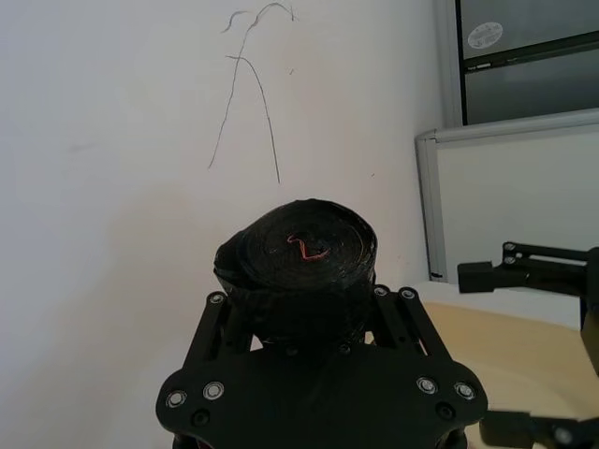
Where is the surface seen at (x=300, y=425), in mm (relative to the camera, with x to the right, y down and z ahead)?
(1, 54, 98)

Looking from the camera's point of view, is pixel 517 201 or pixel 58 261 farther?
pixel 517 201

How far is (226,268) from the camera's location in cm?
12.6

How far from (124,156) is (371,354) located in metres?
0.16

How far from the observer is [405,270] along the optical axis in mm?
559

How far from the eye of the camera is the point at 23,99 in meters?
0.15

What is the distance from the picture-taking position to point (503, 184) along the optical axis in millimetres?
532

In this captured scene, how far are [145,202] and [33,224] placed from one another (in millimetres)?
57

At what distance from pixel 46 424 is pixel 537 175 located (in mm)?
585

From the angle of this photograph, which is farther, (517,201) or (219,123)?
(517,201)

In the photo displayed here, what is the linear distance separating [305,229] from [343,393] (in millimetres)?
56

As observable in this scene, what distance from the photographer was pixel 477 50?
0.73 metres

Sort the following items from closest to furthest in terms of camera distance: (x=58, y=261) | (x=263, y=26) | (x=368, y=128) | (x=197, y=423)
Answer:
(x=197, y=423)
(x=58, y=261)
(x=263, y=26)
(x=368, y=128)

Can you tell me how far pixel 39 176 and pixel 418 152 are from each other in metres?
0.53

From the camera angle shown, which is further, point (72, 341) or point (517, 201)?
point (517, 201)

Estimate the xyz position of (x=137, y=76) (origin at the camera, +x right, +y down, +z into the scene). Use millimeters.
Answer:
(-87, -81, 197)

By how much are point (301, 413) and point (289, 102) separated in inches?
10.32

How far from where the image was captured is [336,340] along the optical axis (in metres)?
0.12

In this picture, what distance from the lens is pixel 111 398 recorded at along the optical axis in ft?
0.64

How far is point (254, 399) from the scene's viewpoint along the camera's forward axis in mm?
106

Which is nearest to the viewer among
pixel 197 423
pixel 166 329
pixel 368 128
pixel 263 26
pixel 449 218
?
pixel 197 423

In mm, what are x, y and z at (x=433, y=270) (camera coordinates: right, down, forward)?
(234, 78, 637)

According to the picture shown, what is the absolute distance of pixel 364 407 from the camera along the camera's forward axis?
0.336ft
